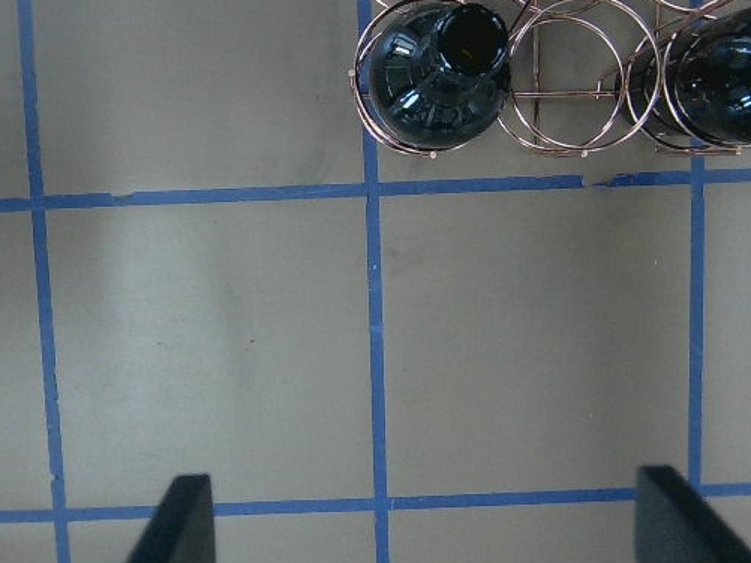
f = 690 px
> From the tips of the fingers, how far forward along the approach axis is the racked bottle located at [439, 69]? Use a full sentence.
Projected onto the approach axis, the distance from the fingertips to the racked bottle located at [439, 69] comes to 10.3cm.
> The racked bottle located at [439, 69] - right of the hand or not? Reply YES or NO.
YES
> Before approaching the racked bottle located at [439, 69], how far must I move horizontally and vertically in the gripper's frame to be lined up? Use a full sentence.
To center the racked bottle located at [439, 69] on the tool axis, the gripper moves 1.4cm to the right and 10.9cm up.
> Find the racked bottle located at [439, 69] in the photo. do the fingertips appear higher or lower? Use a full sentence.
In the photo, the fingertips appear lower than the racked bottle located at [439, 69].
